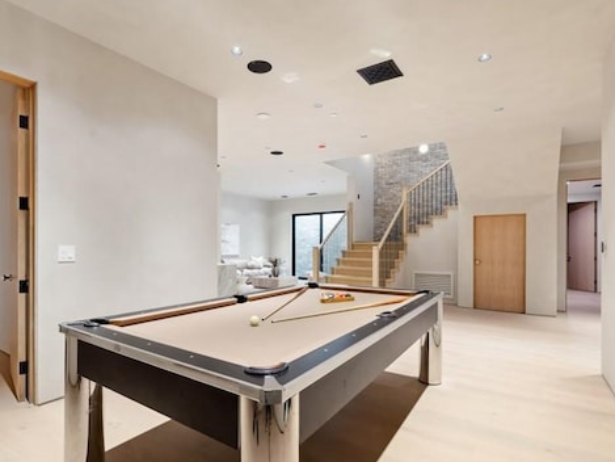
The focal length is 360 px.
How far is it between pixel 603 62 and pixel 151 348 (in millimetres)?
4118

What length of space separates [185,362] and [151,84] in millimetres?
2870

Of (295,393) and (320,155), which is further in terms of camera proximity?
(320,155)

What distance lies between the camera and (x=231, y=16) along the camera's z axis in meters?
2.55

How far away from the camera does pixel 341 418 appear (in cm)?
232

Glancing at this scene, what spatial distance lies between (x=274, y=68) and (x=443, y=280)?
5.60 metres

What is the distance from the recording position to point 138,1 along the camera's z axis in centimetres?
237

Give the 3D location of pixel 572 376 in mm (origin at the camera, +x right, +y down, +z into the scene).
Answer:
(2320, 1287, 3261)

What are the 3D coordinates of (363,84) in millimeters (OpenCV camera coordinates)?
(541, -1439, 3671)

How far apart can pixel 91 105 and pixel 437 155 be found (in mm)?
8066

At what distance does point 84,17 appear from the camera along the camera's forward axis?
250 cm

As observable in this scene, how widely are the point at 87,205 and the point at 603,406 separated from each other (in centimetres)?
409

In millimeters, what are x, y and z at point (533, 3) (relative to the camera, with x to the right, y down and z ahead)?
(1470, -1489, 2548)

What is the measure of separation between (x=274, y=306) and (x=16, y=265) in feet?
6.14

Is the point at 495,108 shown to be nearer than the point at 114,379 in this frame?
No

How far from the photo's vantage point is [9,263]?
135 inches

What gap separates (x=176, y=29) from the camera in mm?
2672

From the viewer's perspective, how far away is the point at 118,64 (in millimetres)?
2941

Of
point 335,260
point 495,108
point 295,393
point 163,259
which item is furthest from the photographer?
point 335,260

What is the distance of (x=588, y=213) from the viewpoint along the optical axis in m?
9.93

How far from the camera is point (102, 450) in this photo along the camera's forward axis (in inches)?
65.5

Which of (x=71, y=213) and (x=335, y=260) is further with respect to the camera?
(x=335, y=260)

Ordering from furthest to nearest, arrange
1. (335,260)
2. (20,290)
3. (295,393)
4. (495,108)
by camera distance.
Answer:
(335,260)
(495,108)
(20,290)
(295,393)
